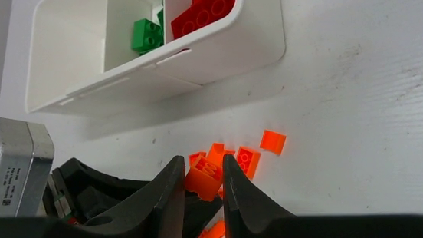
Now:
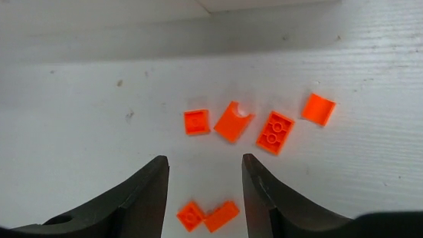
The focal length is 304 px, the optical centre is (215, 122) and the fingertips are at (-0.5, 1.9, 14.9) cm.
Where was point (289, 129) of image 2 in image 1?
[252, 158]
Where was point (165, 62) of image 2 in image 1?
[179, 122]
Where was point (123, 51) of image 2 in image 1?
[156, 118]
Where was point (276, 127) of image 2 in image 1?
[244, 158]
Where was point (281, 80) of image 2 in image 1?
[249, 124]
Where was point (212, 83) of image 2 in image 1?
[207, 132]
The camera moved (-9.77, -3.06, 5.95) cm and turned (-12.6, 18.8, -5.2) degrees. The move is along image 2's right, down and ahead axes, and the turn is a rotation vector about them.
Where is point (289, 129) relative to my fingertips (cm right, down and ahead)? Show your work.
Same point in image 1: (252, 158)
Lens distortion: small
Corrected for the turn = (252, 158) rotated by (12.6, -18.8, 5.2) degrees = (151, 89)
Shift in x = 151 - 289 = -138 px
Pixels from centre = 151 - 215 = -64 px
Depth = (focal length · move right - pixels from centre · move ahead) / shift = (304 · (-9.77) - (-64) · 5.95) / (-138) = (-2970.08 - (-380.8)) / (-138) = -2589.28 / (-138) = 18.8 cm
Right of the camera = (x - centre x) · depth / focal length = (289 - 215) · 18.8 / 304 = 4.6 cm
Down from the camera = (y - centre y) · depth / focal length = (129 - 122) · 18.8 / 304 = 0.4 cm
Offset = (right, down, depth) - fingertips = (4.6, 0.4, 18.8) - (-0.5, 1.9, 14.9) = (5.1, -1.5, 3.9) cm
Between the fingers? no
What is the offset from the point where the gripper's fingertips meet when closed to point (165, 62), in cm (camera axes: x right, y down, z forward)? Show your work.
Same point in image 1: (179, 122)
Lens distortion: small
Corrected for the turn = (179, 122) rotated by (12.6, -18.8, 5.2) degrees = (70, 41)
Shift in x = 70 - 165 = -95 px
Pixels from centre = 70 - 215 = -145 px
Depth = (focal length · move right - pixels from centre · move ahead) / shift = (304 · (-9.77) - (-145) · 5.95) / (-95) = (-2970.08 - (-862.75)) / (-95) = -2107.33 / (-95) = 22.2 cm
Right of the camera = (x - centre x) · depth / focal length = (165 - 215) · 22.2 / 304 = -3.7 cm
Down from the camera = (y - centre y) · depth / focal length = (62 - 122) · 22.2 / 304 = -4.4 cm
Offset = (right, down, depth) - fingertips = (-3.7, -4.4, 22.2) - (-0.5, 1.9, 14.9) = (-3.2, -6.3, 7.3) cm
Between the fingers? no
